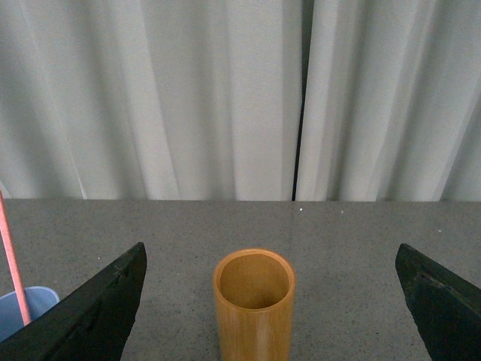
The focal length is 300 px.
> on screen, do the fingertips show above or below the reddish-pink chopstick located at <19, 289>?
Above.
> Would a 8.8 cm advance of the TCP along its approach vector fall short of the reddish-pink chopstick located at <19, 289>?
Yes.
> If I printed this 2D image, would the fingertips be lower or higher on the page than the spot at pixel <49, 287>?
Higher.
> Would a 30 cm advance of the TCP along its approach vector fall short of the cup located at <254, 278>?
No.
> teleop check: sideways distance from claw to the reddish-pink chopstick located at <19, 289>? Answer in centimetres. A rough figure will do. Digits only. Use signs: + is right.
-23
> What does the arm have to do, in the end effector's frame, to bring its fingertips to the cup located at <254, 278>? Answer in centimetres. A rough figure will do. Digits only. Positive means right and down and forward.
1, 19, 16
